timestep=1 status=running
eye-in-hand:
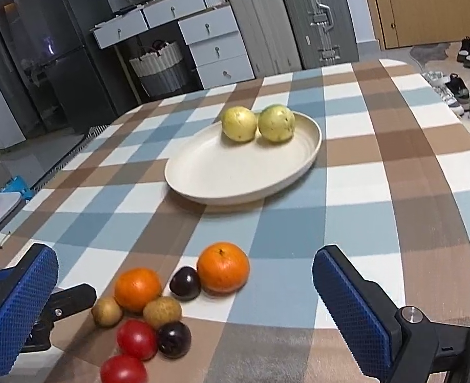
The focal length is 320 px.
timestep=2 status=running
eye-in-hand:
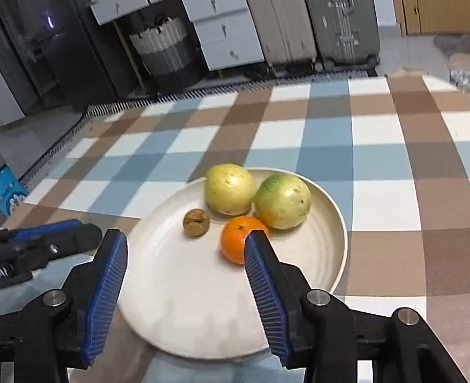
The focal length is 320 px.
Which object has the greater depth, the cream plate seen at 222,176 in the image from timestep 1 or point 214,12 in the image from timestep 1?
My answer is point 214,12 in the image from timestep 1.
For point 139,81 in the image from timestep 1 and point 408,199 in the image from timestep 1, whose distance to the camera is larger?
That would be point 139,81 in the image from timestep 1.
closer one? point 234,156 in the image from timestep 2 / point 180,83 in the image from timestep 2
Point 234,156 in the image from timestep 2 is nearer the lens.
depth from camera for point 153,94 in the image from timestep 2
The depth is 203.7 cm.
